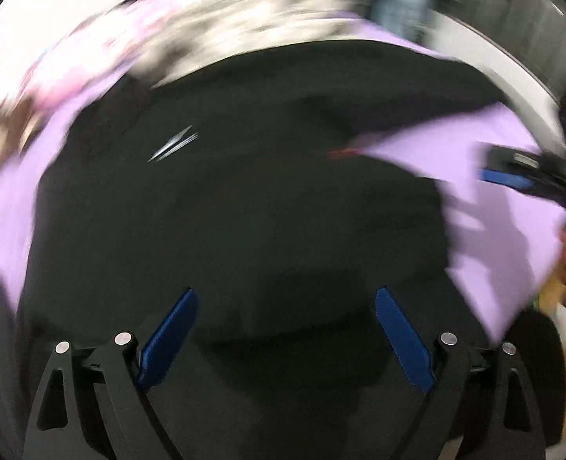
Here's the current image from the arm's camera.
Next: depth of the spot at pixel (304, 59) minus depth of the spot at pixel (165, 200). (in cm) Format: JSON Answer: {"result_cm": 7.3}
Is the spot at pixel (243, 417) nearer the camera than the spot at pixel (112, 197) is? Format: JSON Answer: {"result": true}
Tell me the distance from the viewpoint to the spot at pixel (221, 269). (in cm) Format: JSON Answer: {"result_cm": 21.2}
I'm checking: the spot at pixel (129, 328) further than 30 cm from the camera? Format: JSON Answer: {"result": false}
